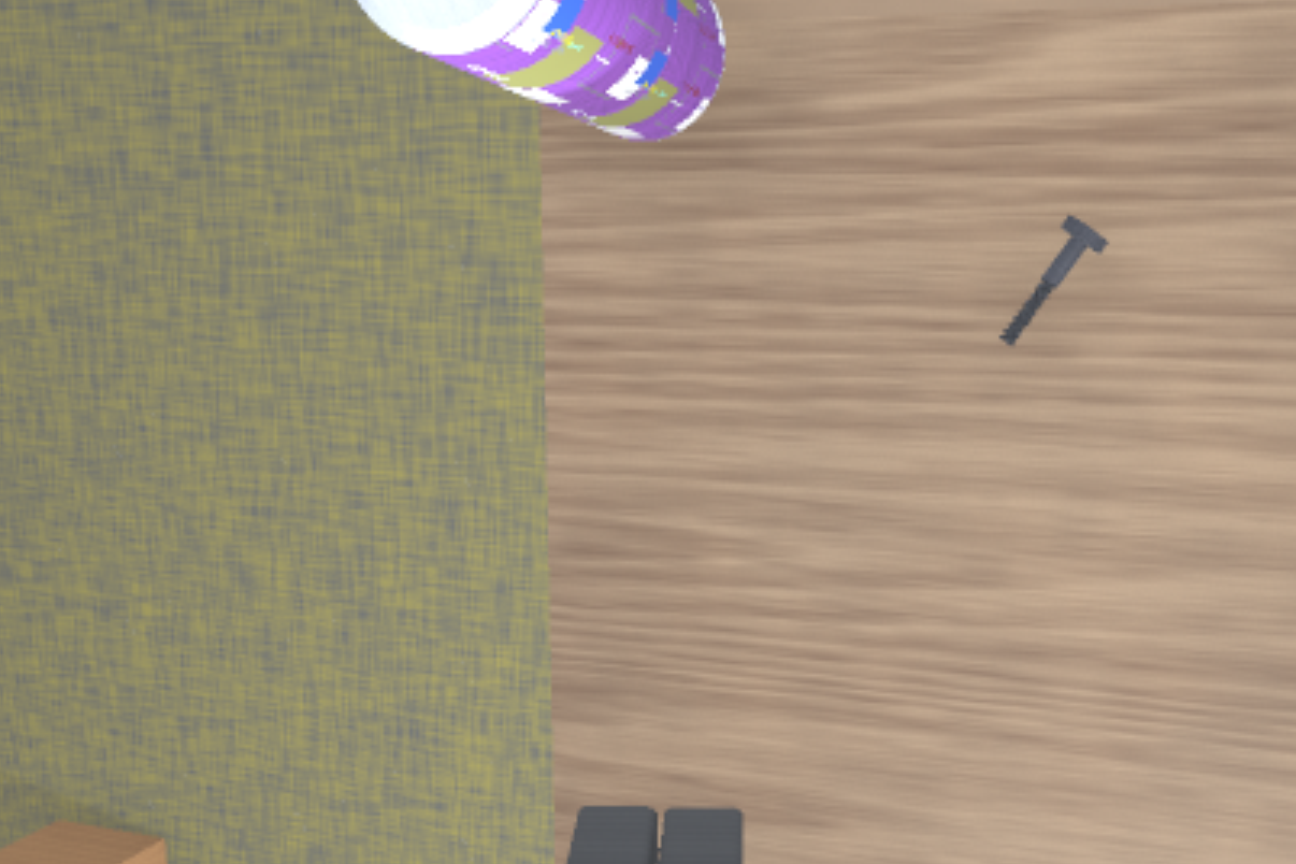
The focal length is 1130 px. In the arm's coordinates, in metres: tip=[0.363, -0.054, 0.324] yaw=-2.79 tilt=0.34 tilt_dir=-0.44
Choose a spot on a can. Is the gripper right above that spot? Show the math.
Can: at (562, 33)
Spot straight below the gripper: (927, 484)
Offset right in the picture ≈ -0.077 m
Offset up in the picture ≈ 0.115 m
Picture right, in the arm's axes = (cos(yaw), sin(yaw)) = (cos(-2.79), sin(-2.79)) = (-0.939, -0.344)
Picture up, in the arm's axes = (-sin(yaw), cos(yaw)) = (0.344, -0.939)
Move = offset right × picture right + offset up × picture up = -0.077 × (-0.939, -0.344) + 0.115 × (0.344, -0.939) = (0.112, -0.081) m
Goal = tip + move = (0.363, -0.054) + (0.112, -0.081) = (0.475, -0.135) m
Length of the move = √(0.112² + (-0.081)²) = 0.138 m
Lined up (within 0.02 m)? 0.138 ≥ 0.02, so no
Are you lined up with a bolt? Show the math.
Bolt: at (1055, 272)
Spot straight below the gripper: (927, 484)
Offset right in the picture ≈ 0.037 m
Offset up in the picture ≈ 0.068 m
Picture right, in the arm's axes = (cos(yaw), sin(yaw)) = (cos(-2.79), sin(-2.79)) = (-0.939, -0.344)
Picture up, in the arm's axes = (-sin(yaw), cos(yaw)) = (0.344, -0.939)
Move = offset right × picture right + offset up × picture up = 0.037 × (-0.939, -0.344) + 0.068 × (0.344, -0.939) = (-0.011, -0.077) m
Goal = tip + move = (0.363, -0.054) + (-0.011, -0.077) = (0.352, -0.131) m
Length of the move = √((-0.011)² + (-0.077)²) = 0.078 m
Lined up (within 0.02 m)? 0.078 ≥ 0.02, so no
